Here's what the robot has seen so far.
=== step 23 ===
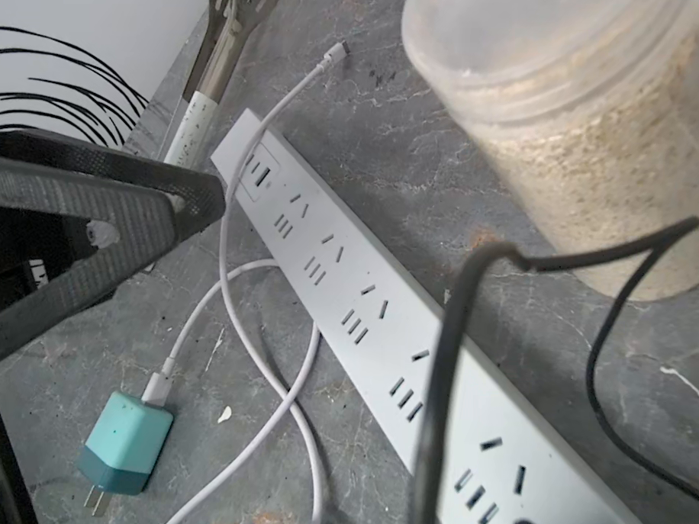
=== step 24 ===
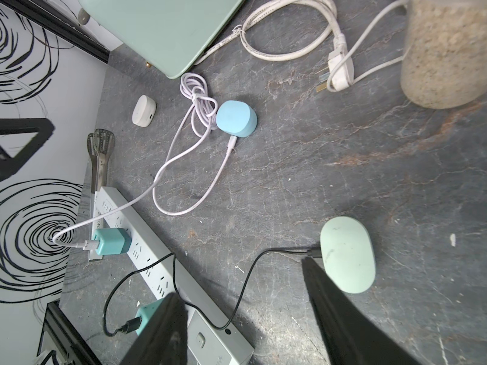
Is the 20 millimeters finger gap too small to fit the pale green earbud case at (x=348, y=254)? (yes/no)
yes

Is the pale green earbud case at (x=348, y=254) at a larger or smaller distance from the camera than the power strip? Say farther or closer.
closer

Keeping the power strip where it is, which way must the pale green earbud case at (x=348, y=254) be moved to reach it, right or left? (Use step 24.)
left

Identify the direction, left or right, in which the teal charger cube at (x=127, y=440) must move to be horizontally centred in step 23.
right

